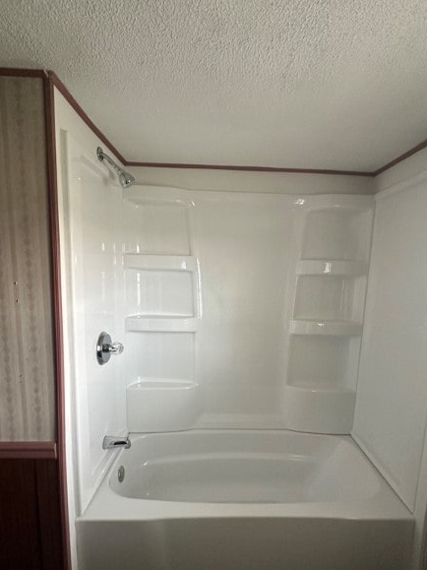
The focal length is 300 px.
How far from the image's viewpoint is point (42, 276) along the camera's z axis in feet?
3.47

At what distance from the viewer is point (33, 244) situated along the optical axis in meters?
1.05

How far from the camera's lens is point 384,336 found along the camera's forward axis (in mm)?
1549

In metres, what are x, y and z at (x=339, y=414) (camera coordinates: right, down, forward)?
(0.84, 0.87, 1.83)

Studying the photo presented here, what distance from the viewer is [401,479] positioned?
1240 millimetres

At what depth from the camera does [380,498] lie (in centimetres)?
122

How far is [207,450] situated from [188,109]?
193cm

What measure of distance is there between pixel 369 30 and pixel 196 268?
1.37 m

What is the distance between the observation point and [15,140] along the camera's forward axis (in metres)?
1.04

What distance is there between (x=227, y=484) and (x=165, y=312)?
4.02 ft

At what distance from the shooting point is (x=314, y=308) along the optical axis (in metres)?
1.92

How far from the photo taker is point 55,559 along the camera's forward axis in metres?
1.08

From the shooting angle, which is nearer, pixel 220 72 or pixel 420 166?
pixel 220 72

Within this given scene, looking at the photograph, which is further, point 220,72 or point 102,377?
point 102,377

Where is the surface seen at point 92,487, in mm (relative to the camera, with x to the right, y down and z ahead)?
(-546, 932, 1308)

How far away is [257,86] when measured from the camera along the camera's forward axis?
40.2 inches

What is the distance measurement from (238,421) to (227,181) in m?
1.59

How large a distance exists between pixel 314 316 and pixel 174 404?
110 cm

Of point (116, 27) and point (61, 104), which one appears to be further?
point (61, 104)

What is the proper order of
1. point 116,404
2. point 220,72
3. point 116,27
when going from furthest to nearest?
1. point 116,404
2. point 220,72
3. point 116,27

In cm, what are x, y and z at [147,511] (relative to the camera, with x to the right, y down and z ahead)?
(-28, 96, 119)

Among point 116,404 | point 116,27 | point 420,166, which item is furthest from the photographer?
point 116,404

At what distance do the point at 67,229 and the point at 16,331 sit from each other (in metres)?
0.40
